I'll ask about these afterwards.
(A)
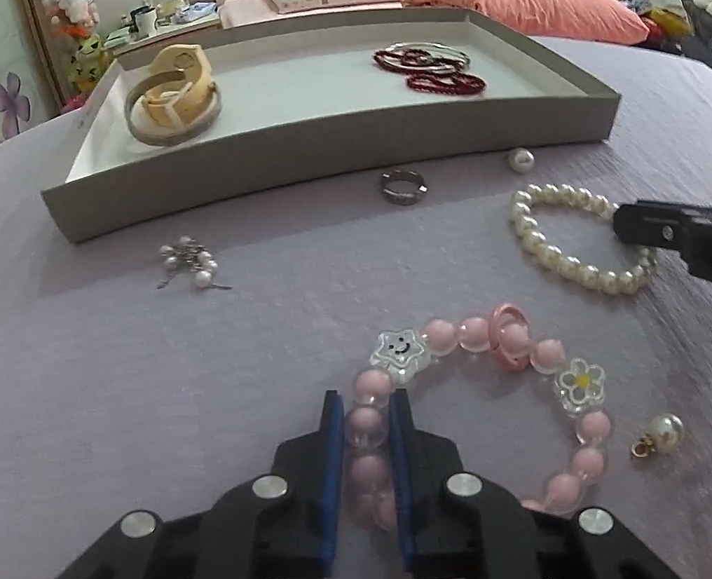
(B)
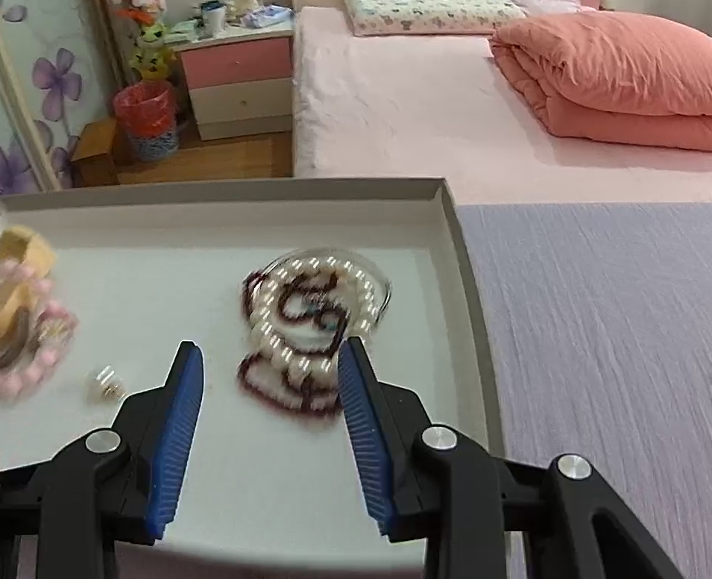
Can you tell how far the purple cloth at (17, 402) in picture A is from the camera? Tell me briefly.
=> Roughly 5.1 inches from the viewpoint.
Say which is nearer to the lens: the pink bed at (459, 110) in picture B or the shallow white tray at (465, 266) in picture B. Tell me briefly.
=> the shallow white tray
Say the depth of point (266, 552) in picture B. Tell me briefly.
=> About 6.1 inches from the camera.
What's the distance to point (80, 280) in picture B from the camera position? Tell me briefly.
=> Depth: 10.0 inches.
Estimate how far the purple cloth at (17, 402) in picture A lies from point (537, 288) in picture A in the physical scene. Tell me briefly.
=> About 8.5 inches.
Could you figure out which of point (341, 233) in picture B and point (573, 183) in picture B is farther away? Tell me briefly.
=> Point (573, 183) in picture B, by depth.
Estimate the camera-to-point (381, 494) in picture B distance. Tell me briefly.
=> The depth is 3.0 inches.
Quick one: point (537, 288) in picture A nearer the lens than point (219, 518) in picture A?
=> no
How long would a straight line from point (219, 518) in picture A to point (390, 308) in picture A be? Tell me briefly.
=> I'd say 4.2 inches.
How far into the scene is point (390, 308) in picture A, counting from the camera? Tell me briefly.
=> It's about 6.2 inches away.
